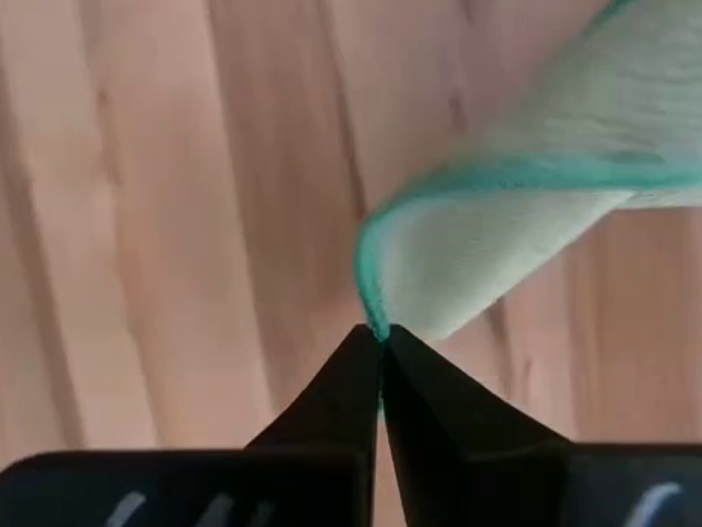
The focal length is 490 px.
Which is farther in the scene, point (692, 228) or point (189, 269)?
point (189, 269)

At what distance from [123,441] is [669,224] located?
20.9 cm

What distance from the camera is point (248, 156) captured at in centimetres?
16.3

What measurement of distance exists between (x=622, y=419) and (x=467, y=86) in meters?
0.108

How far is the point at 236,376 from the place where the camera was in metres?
0.178

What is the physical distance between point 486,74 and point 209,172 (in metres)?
0.095

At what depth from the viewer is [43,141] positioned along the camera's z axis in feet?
0.600

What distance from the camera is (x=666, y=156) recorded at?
130mm

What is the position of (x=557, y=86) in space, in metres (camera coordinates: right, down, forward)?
(0.055, -0.047, 0.133)

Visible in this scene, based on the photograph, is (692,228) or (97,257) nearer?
(692,228)

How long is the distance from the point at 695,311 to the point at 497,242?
0.057 meters

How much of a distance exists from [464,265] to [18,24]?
0.604 feet

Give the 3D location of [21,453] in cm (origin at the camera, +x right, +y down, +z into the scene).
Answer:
(-14.7, 8.5, 21.1)

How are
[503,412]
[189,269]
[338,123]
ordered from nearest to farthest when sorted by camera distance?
[503,412], [338,123], [189,269]

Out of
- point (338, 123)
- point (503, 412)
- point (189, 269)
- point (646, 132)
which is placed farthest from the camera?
point (189, 269)

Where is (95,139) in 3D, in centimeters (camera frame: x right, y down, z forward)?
(-9.4, -4.6, 17.7)

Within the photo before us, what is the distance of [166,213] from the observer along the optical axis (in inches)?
6.86

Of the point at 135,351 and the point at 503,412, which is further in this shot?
the point at 135,351

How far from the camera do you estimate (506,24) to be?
138 mm

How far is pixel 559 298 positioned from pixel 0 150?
0.212m

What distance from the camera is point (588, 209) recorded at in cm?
13.5

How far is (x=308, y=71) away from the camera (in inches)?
6.05

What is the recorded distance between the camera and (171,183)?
0.564 feet
